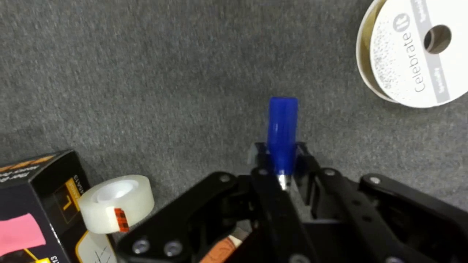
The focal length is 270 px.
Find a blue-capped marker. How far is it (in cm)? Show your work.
Position in the image: (283, 105)
Opposite edges: (279, 175), (284, 97)
Size in the image = sqrt((284 - 279)^2 + (175 - 97)^2) = 78 px
Actual size: about 4.7 cm
Distance = focal length * actual size / size in the image = 270 * 4.7 / 78 = 16.3 cm
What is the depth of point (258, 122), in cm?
22.9
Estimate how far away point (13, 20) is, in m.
0.197
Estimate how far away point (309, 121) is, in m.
0.231
